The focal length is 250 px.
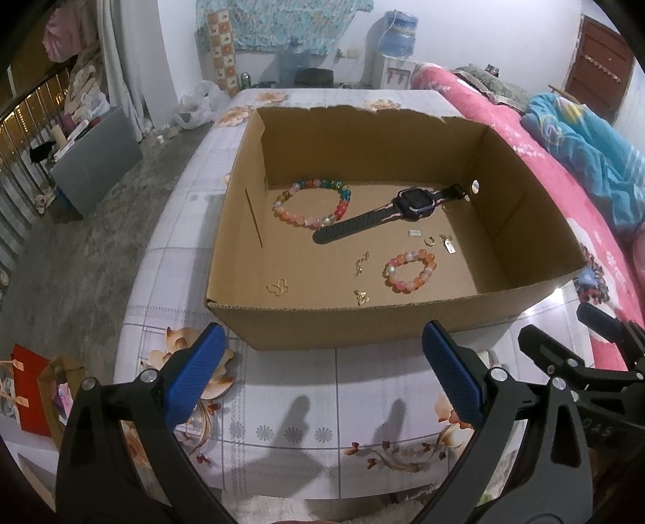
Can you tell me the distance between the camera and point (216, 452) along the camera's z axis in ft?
0.49

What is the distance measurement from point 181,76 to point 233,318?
1.93 metres

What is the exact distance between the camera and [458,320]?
165 mm

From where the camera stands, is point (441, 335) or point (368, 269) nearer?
point (441, 335)

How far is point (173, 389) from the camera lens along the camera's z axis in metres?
0.06

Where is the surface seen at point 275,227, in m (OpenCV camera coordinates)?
(-0.056, -0.034, 0.278)

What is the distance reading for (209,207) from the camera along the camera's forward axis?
294 millimetres

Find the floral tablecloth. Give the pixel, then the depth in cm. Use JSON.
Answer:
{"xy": [290, 403], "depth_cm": 18.2}

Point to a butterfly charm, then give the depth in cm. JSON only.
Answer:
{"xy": [277, 287], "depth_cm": 23.9}

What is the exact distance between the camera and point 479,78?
56.2 cm

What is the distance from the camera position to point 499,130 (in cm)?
41.9

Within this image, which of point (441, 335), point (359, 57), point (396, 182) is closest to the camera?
point (441, 335)

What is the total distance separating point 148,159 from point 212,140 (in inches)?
47.75

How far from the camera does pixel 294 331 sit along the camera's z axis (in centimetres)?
14.5

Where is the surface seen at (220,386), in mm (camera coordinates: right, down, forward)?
(-92, 115, 184)

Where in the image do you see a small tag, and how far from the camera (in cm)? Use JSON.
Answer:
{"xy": [448, 245], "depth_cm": 27.0}

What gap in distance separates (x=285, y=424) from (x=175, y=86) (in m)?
1.89

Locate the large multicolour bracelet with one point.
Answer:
(311, 202)

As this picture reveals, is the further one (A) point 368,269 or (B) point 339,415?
(A) point 368,269

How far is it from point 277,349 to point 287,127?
0.23 meters

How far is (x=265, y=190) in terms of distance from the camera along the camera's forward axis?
0.29 meters

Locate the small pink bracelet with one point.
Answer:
[410,271]
